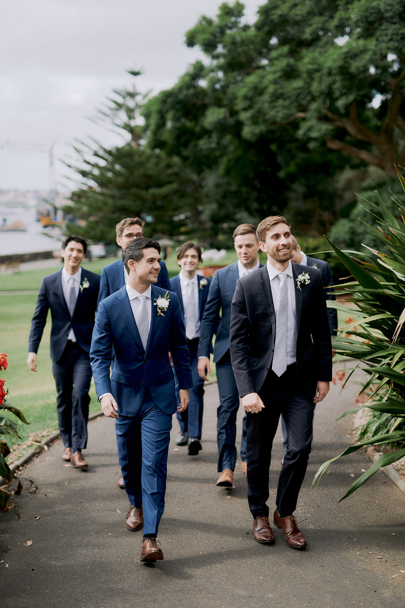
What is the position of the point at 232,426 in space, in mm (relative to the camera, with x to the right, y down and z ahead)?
(283, 1168, 5246)

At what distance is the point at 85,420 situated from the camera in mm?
5754

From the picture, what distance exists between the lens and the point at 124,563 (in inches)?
149

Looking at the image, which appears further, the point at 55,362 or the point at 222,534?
the point at 55,362

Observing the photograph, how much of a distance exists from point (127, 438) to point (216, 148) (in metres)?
27.6

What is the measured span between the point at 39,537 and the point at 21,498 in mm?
866

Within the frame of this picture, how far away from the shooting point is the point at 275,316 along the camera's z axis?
404 centimetres

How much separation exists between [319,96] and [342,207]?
1914cm

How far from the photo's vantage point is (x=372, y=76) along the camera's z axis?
18.6 meters

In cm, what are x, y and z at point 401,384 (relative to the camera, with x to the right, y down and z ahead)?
(148, 60, 407)

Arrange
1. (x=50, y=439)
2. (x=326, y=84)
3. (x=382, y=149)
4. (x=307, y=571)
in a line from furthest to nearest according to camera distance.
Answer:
(x=382, y=149)
(x=326, y=84)
(x=50, y=439)
(x=307, y=571)

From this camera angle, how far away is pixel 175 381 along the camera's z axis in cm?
694

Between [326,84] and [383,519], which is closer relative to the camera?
[383,519]

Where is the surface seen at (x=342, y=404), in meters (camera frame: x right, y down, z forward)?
(2.13, 1.53, 8.37)

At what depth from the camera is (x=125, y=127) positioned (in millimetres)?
40062

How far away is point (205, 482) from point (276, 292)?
222cm

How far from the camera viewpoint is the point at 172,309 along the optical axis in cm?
420

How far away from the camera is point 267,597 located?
3.33 metres

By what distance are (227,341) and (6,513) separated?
247 cm

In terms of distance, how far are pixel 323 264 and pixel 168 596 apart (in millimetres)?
3719

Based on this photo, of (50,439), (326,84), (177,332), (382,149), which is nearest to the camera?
(177,332)

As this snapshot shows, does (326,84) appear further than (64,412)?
Yes

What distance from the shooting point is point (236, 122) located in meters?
26.0
